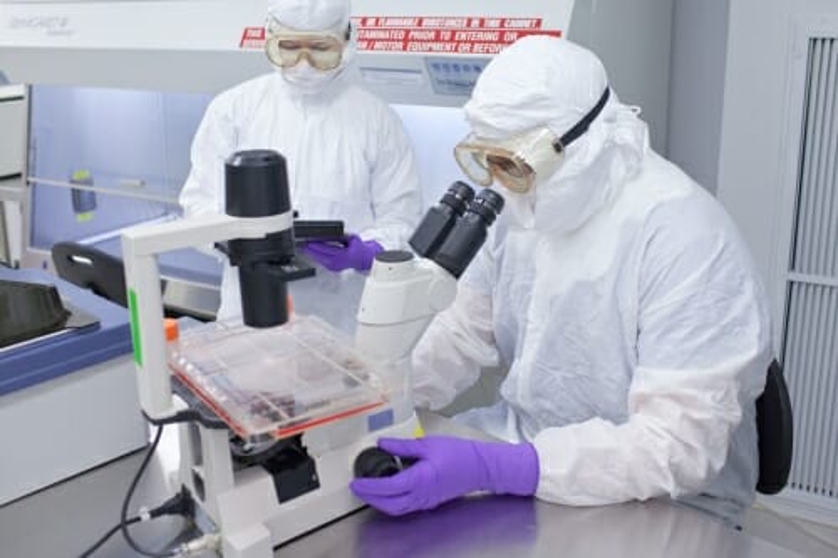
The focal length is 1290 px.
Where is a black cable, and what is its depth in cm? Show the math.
Position in the image: (128, 501)
Opposite edges: (139, 553), (161, 424)
Size in pixels = sqrt((161 - 139)**2 + (553 - 424)**2) = 131 px
Physical size ~ 17.8 cm
Distance from the camera = focal length * physical size / size in pixels = 1290 * 17.8 / 131 = 175.3 cm
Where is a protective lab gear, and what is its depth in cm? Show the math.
Position in the image: (607, 309)
Opposite edges: (523, 41), (664, 493)
Size in pixels = sqrt((664 - 523)**2 + (493 - 41)**2) = 473 px
Physical size ~ 73.9 cm
Distance from the camera = focal length * physical size / size in pixels = 1290 * 73.9 / 473 = 201.5 cm
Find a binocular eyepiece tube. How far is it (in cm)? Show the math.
Position in the image: (456, 227)
Opposite edges: (429, 258), (488, 190)
Size in pixels = sqrt((488 - 429)**2 + (258 - 190)**2) = 90 px
Physical size ~ 12.3 cm
Distance from the camera = focal length * physical size / size in pixels = 1290 * 12.3 / 90 = 176.3 cm
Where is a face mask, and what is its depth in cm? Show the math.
Position in the image: (309, 77)
Opposite edges: (282, 76), (334, 79)
Size in pixels = sqrt((334 - 282)**2 + (79 - 76)**2) = 52 px
Physical size ~ 12.4 cm
Distance from the camera = focal length * physical size / size in pixels = 1290 * 12.4 / 52 = 307.6 cm
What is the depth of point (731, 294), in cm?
194.0
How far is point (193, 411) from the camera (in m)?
1.645
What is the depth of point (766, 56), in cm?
291.0
